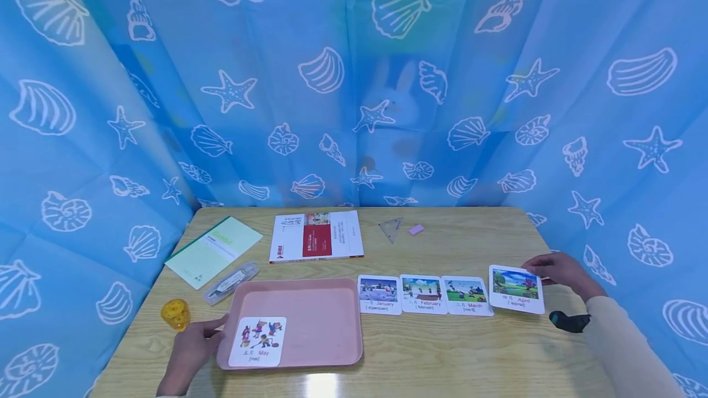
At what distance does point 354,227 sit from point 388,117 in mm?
335

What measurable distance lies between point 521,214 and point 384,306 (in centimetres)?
53.9

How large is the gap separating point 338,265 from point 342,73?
479mm

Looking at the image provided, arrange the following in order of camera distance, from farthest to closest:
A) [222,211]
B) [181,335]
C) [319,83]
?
[222,211] → [319,83] → [181,335]

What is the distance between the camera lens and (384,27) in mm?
474

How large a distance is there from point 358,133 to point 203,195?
0.52 meters

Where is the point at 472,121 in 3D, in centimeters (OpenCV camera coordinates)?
(28.1, -19.6, 61.9)

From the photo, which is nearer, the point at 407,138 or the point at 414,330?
the point at 414,330

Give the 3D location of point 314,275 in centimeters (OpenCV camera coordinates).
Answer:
(-8.0, 20.2, 66.4)

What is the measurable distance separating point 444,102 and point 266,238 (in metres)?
0.57

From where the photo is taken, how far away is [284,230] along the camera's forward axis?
0.76m

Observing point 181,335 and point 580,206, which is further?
point 580,206

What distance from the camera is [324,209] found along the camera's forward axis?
0.82m

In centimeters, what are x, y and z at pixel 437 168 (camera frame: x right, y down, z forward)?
(23.8, -9.1, 72.5)

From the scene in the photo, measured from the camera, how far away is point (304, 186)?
2.518 ft

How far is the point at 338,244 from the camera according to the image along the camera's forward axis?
725mm

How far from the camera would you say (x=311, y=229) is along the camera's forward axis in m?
0.76

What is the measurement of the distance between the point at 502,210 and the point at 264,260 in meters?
0.73

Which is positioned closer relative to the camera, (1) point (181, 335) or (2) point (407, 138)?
(1) point (181, 335)

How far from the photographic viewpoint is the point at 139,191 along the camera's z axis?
2.037 feet

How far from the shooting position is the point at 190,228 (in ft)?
2.53

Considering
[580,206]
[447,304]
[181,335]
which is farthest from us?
[580,206]

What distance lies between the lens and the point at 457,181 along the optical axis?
0.77 m
